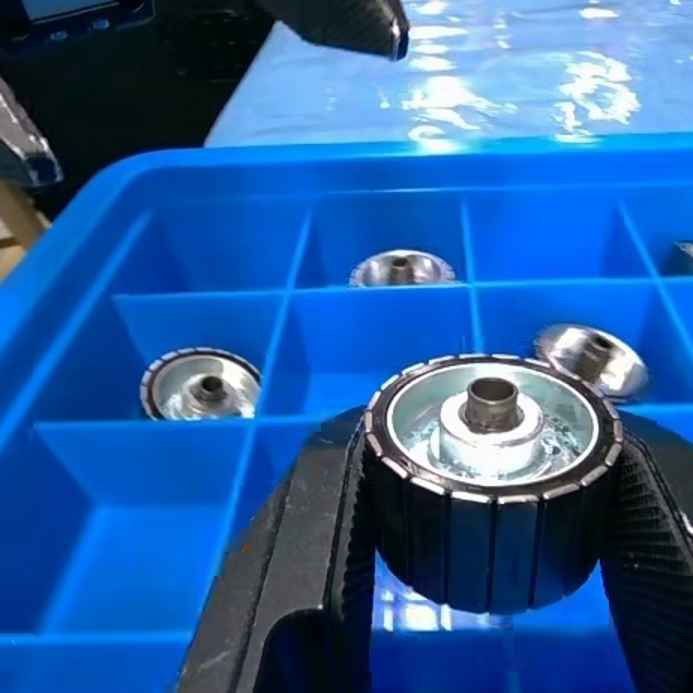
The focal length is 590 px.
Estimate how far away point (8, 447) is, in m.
0.133
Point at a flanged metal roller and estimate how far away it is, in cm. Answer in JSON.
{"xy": [492, 450], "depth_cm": 7.7}
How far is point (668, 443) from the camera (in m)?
0.078
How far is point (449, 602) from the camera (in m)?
0.080
